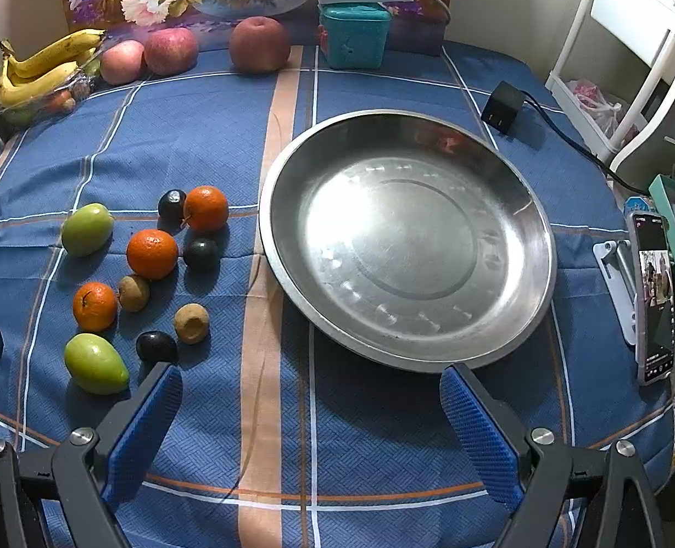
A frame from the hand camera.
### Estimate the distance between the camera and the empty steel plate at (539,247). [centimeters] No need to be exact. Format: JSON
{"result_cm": 24}

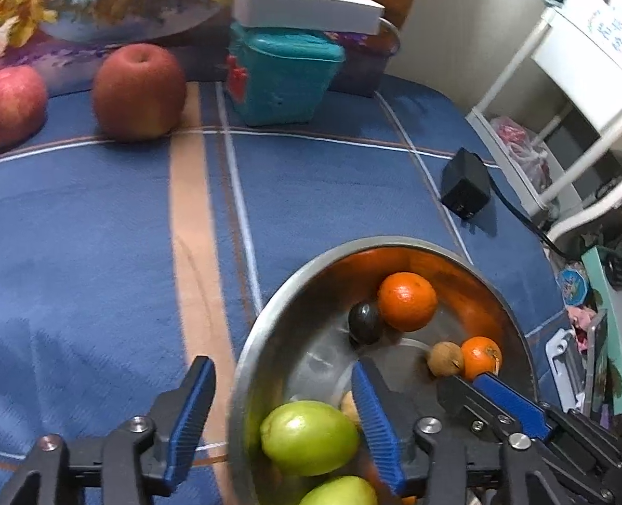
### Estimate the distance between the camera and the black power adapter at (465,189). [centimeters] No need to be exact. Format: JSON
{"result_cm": 28}

